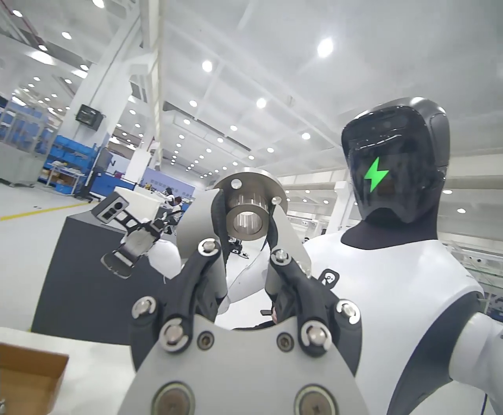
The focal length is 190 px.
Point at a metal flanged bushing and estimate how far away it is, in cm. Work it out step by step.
Location: (250, 190)
Opposite edges: (243, 168), (263, 236)
Size in pixels = sqrt((263 - 243)**2 + (236 - 168)**2) = 71 px
Physical size ~ 5.0 cm
Depth = focal length * physical size / size in pixels = 190 * 5.0 / 71 = 13.4 cm
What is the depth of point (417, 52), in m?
2.73
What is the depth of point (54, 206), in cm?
390.5
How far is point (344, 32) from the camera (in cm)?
295.9
